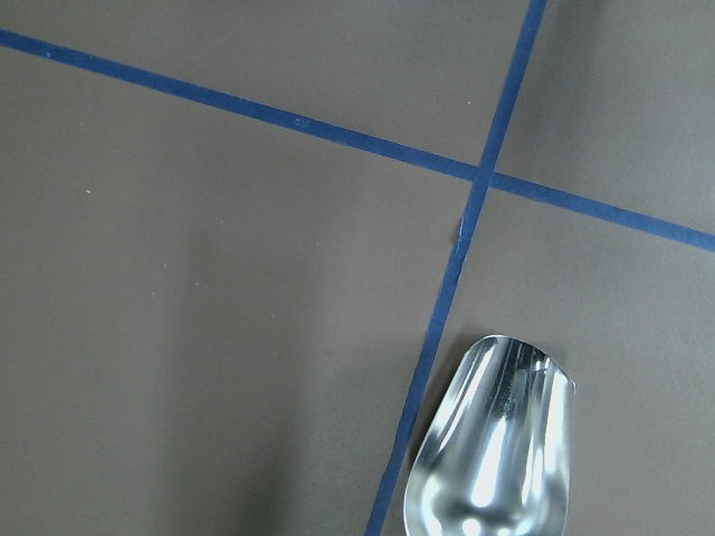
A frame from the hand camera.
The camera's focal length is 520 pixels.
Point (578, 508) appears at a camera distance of 13.6 inches.
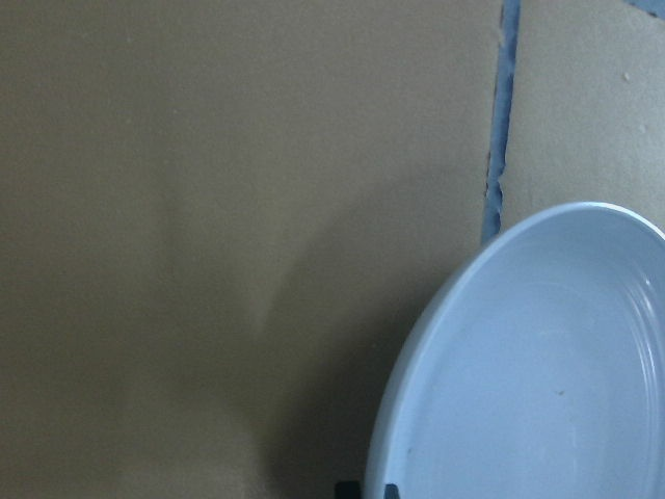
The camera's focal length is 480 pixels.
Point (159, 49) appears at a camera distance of 5.7 inches.
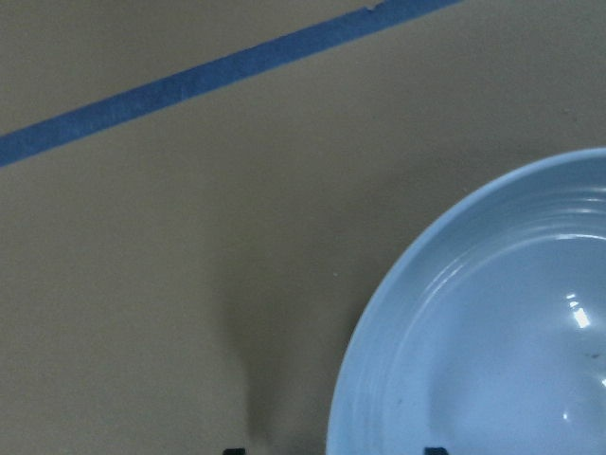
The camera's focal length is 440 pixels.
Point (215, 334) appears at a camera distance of 6.3 inches.
